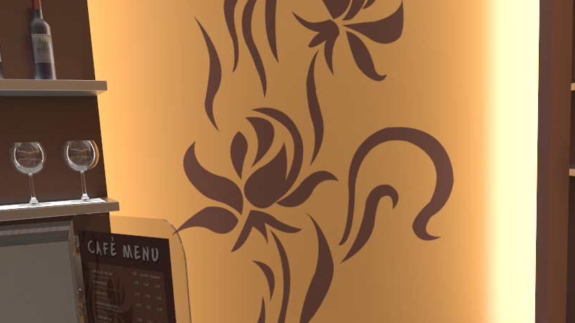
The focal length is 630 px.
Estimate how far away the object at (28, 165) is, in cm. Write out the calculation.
Opposite edges: (29, 142), (29, 205)
Physical size ≈ 22.4 cm
Size in the image = 205 - 142 = 63 px
Distance from the camera = focal length · physical size / size in the image = 630 · 22.4 / 63 = 224.0 cm
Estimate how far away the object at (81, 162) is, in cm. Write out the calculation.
Opposite edges: (82, 140), (82, 201)
Physical size ≈ 22.5 cm
Size in the image = 201 - 140 = 61 px
Distance from the camera = focal length · physical size / size in the image = 630 · 22.5 / 61 = 232.4 cm
